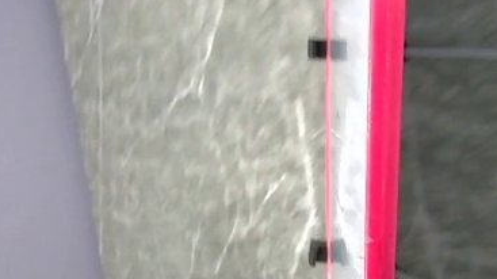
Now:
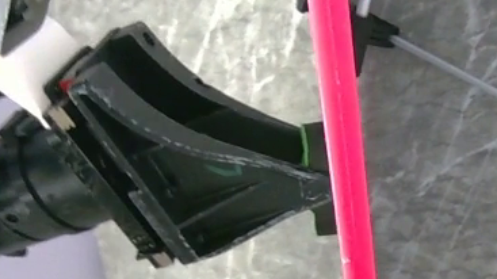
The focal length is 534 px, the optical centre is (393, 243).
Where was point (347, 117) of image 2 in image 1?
moved
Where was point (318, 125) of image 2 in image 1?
out of view
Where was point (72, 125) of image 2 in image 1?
out of view
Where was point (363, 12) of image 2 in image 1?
hidden
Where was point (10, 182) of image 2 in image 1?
out of view
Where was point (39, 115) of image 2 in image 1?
out of view
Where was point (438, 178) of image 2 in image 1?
out of view
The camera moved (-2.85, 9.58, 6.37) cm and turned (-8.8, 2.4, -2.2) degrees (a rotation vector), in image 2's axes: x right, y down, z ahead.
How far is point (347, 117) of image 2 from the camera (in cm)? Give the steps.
In image 1: it moved, so can't triangulate
Depth ≈ 9.1 cm
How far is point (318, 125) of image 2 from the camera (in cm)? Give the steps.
In image 1: out of view, so can't triangulate
Depth ≈ 27.9 cm
